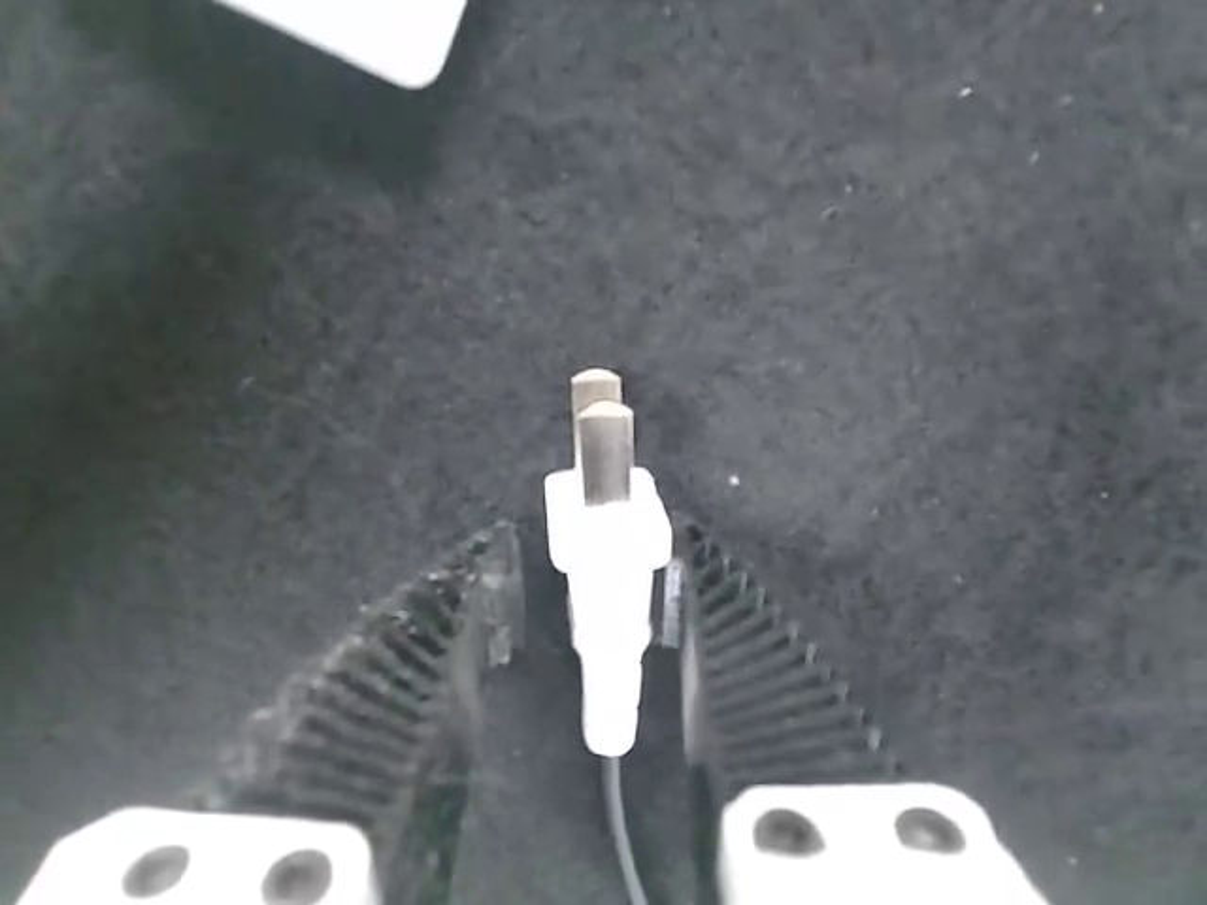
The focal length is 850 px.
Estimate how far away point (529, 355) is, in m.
0.117
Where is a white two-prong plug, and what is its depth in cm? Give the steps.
Position in the image: (608, 564)
Opposite edges: (564, 574), (672, 554)
Span in pixels = √((672 - 564)² + (574 - 554)²) = 110 px
Actual span ≈ 1.4 cm
Depth = focal length · actual span / span in pixels = 850 · 1.4 / 110 = 10.8 cm
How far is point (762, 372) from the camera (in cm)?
11.9
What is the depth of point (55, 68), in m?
0.106
